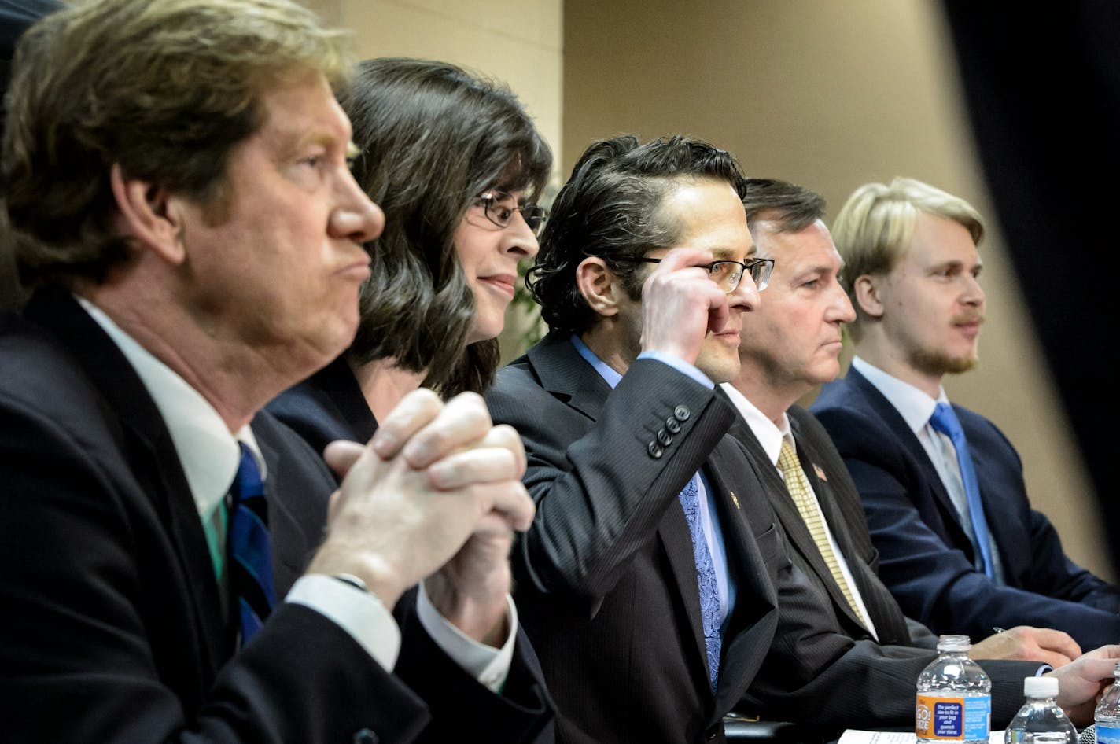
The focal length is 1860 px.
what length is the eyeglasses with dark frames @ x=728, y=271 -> About 0.17 m
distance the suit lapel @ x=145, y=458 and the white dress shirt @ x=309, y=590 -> About 0.13 m
